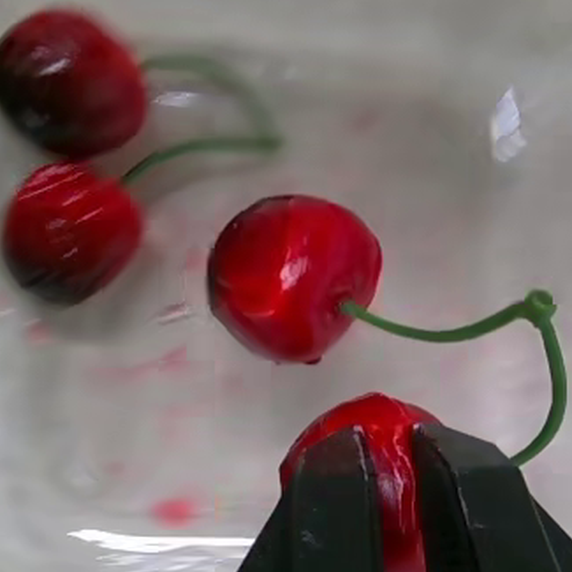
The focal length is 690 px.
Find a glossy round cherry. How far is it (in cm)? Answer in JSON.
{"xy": [67, 81], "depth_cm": 14.0}
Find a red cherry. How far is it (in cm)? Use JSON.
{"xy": [294, 256], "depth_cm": 11.5}
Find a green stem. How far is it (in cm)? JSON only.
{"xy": [263, 141], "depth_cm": 17.0}
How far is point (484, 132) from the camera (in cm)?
17.5
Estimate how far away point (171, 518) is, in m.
0.18
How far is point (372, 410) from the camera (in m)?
0.10
